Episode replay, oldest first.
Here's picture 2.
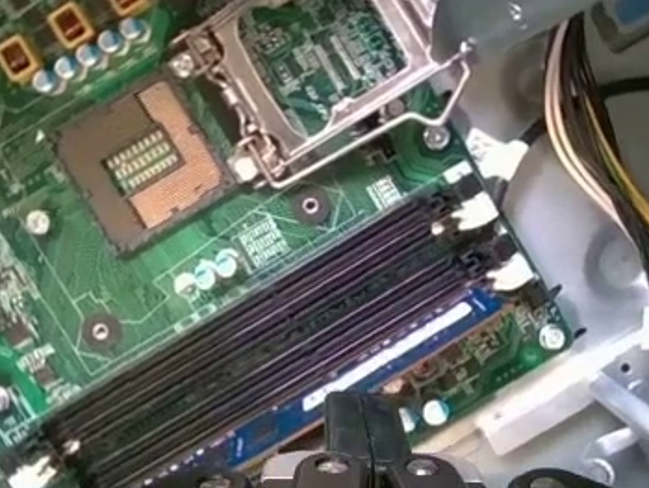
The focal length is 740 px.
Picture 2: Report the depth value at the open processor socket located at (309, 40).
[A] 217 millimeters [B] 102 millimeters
[A] 217 millimeters

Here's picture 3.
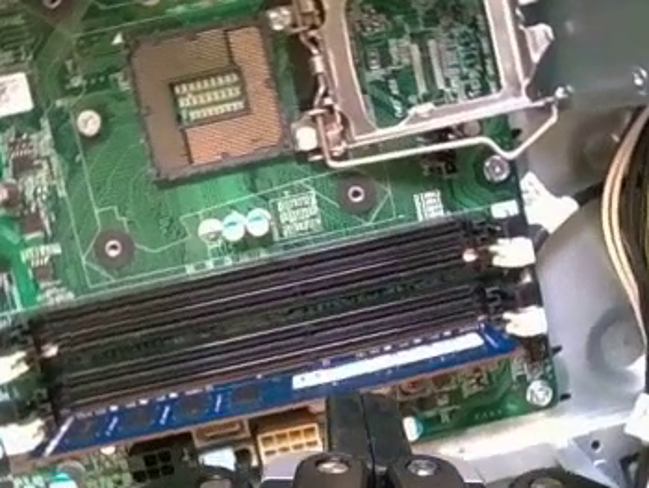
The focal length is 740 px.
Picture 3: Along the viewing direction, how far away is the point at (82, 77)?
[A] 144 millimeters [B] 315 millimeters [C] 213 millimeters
[C] 213 millimeters

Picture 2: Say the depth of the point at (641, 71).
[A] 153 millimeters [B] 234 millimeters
[B] 234 millimeters

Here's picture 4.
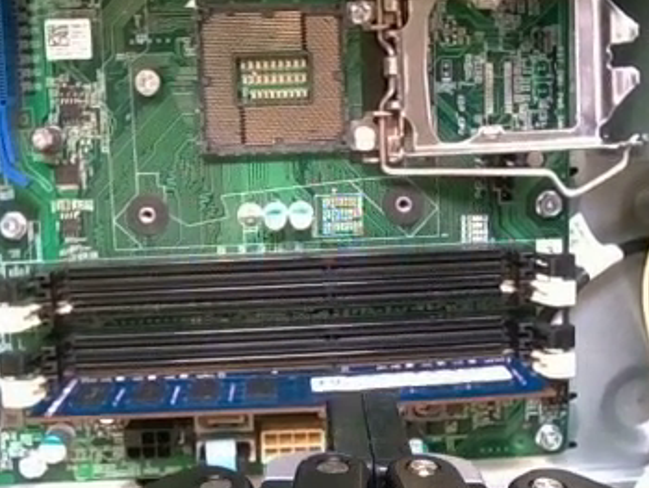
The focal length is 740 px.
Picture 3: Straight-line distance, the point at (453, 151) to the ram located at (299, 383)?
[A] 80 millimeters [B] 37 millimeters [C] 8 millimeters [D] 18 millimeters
[A] 80 millimeters

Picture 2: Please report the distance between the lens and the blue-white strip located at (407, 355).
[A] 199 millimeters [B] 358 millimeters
[A] 199 millimeters

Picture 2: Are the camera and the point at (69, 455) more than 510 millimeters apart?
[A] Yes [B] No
[B] No

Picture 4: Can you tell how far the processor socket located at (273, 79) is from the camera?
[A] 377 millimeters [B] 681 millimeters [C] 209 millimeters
[C] 209 millimeters

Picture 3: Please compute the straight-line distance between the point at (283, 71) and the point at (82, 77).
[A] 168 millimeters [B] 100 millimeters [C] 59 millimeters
[C] 59 millimeters

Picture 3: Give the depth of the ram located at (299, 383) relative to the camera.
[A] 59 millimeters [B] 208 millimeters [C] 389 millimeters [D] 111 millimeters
[B] 208 millimeters

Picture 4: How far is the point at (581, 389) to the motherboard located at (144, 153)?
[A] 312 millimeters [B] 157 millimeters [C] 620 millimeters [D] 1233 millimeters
[B] 157 millimeters

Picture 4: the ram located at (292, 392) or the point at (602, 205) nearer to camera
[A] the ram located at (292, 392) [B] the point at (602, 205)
[A] the ram located at (292, 392)

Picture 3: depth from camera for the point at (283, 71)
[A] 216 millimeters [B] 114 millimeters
[A] 216 millimeters

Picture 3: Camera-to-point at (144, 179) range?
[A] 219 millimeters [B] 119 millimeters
[A] 219 millimeters

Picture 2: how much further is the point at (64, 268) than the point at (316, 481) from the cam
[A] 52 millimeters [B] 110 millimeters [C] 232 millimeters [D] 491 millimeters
[B] 110 millimeters

